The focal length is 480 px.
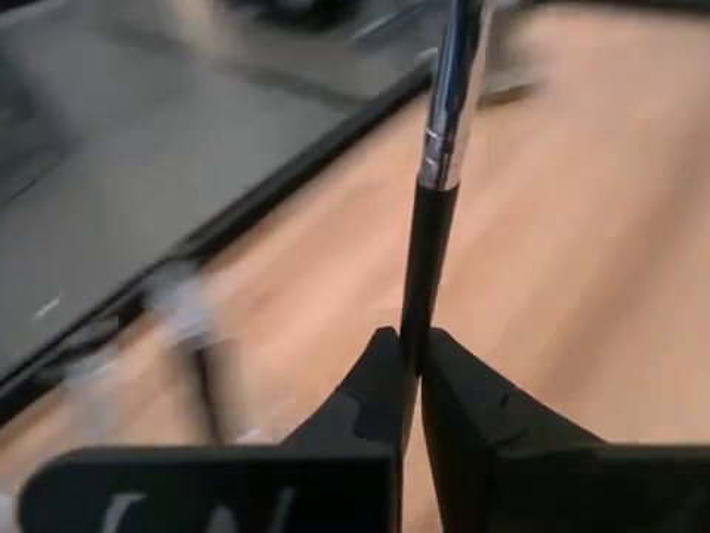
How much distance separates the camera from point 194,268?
0.38 metres

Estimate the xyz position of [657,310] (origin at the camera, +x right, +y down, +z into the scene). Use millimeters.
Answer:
(189, 27, 291)

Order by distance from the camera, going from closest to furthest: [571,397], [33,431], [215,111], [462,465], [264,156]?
1. [462,465]
2. [571,397]
3. [33,431]
4. [264,156]
5. [215,111]

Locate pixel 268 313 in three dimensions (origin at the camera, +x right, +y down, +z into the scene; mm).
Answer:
(-60, 33, 338)

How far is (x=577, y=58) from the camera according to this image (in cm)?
52.4

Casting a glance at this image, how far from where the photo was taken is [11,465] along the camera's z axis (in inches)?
11.22

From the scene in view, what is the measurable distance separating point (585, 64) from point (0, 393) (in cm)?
59.7

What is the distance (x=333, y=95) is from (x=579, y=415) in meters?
2.33

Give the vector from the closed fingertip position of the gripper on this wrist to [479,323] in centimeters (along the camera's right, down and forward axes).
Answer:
(6.7, 1.6, 19.6)

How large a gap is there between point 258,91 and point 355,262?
2363 mm

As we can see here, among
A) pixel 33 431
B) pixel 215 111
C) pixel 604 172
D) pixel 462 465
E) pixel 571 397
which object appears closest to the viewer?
pixel 462 465

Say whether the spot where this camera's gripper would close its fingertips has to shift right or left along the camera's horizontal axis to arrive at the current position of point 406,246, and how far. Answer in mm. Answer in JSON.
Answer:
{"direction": "right", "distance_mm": 25}

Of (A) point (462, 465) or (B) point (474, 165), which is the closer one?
(A) point (462, 465)

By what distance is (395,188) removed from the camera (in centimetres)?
41.3

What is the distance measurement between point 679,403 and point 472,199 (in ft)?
0.67

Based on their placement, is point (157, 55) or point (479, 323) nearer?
point (479, 323)

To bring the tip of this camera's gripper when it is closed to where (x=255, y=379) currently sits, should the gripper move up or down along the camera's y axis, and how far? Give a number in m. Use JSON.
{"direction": "down", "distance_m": 0.051}

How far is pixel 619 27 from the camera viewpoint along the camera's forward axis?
0.56 meters

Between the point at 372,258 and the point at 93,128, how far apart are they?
2.44 m

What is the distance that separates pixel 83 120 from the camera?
2.39 metres

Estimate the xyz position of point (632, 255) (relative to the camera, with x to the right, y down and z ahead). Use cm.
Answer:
(19.2, -0.8, 32.3)

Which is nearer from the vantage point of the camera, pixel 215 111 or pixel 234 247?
pixel 234 247

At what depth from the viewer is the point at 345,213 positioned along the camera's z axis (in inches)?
15.78

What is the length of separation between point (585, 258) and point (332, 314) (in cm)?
18.0

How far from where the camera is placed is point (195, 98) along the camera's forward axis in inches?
99.19

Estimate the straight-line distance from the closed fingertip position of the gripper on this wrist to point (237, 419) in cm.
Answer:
20.6

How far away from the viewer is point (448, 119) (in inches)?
2.98
